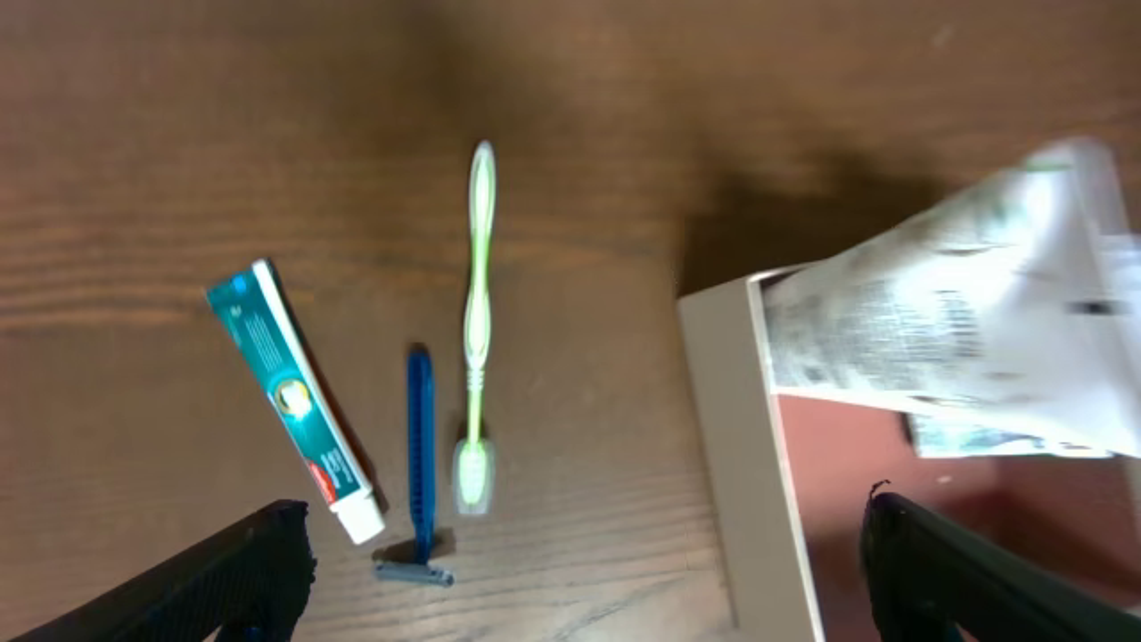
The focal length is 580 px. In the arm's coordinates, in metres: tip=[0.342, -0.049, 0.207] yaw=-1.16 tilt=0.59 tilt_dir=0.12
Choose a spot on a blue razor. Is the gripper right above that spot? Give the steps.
Blue razor: pixel (419, 466)
Spot straight below the gripper: (493, 427)
Gap right in the image ≈ -0.038 m
Gap up in the image ≈ -0.019 m
Image right, in the arm's axes = (cos(yaw), sin(yaw)) = (cos(-1.16), sin(-1.16)) = (0.399, -0.917)
Image up, in the arm's axes = (-sin(yaw), cos(yaw)) = (0.917, 0.399)
Move = gap right × image right + gap up × image up = -0.038 × (0.399, -0.917) + (-0.019) × (0.917, 0.399) = (-0.033, 0.027) m
New position = tip + move = (0.342, -0.049) + (-0.033, 0.027) = (0.309, -0.022) m
Distance to move = √((-0.033)² + 0.027²) = 0.043 m
Lined up (within 0.02 m)? 0.043 ≥ 0.02, so no
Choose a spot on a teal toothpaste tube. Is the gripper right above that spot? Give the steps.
Teal toothpaste tube: pixel (293, 402)
Spot straight below the gripper: (493, 427)
Gap right in the image ≈ -0.098 m
Gap up in the image ≈ 0.013 m
Image right, in the arm's axes = (cos(yaw), sin(yaw)) = (cos(-1.16), sin(-1.16)) = (0.399, -0.917)
Image up, in the arm's axes = (-sin(yaw), cos(yaw)) = (0.917, 0.399)
Move = gap right × image right + gap up × image up = -0.098 × (0.399, -0.917) + 0.013 × (0.917, 0.399) = (-0.027, 0.095) m
New position = tip + move = (0.342, -0.049) + (-0.027, 0.095) = (0.315, 0.046) m
Distance to move = √((-0.027)² + 0.095²) = 0.099 m
Lined up (within 0.02 m)? 0.099 ≥ 0.02, so no
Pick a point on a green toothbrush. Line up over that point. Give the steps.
Green toothbrush: pixel (476, 330)
Spot straight below the gripper: (493, 427)
Gap right in the image ≈ -0.011 m
Gap up in the image ≈ 0.050 m
Image right, in the arm's axes = (cos(yaw), sin(yaw)) = (cos(-1.16), sin(-1.16)) = (0.399, -0.917)
Image up, in the arm's axes = (-sin(yaw), cos(yaw)) = (0.917, 0.399)
Move = gap right × image right + gap up × image up = -0.011 × (0.399, -0.917) + 0.050 × (0.917, 0.399) = (0.041, 0.030) m
New position = tip + move = (0.342, -0.049) + (0.041, 0.030) = (0.383, -0.019) m
Distance to move = √(0.041² + 0.030²) = 0.051 m
Lined up to begin with (within 0.02 m)? 0.051 ≥ 0.02, so no
